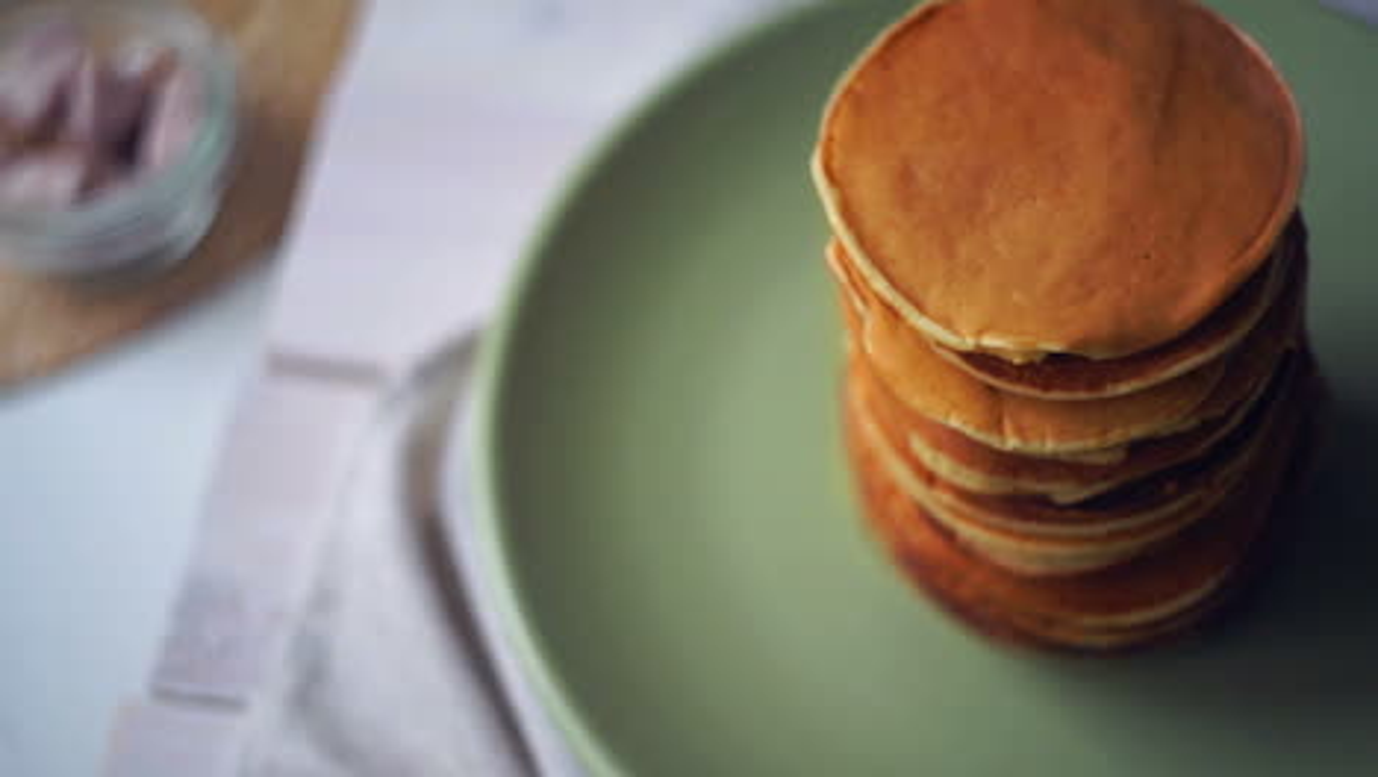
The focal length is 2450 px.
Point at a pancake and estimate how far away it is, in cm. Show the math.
Location: (1058, 419)
Edges: (875, 372), (1252, 389)
Apparent size = √((1252 − 875)² + (389 − 372)²) = 377 px
Actual size ≈ 8.2 cm
Distance = focal length × actual size / apparent size = 2450 × 8.2 / 377 = 53.3 cm
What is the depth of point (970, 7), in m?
0.55
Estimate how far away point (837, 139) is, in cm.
53.6
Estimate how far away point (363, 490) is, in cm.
69.5
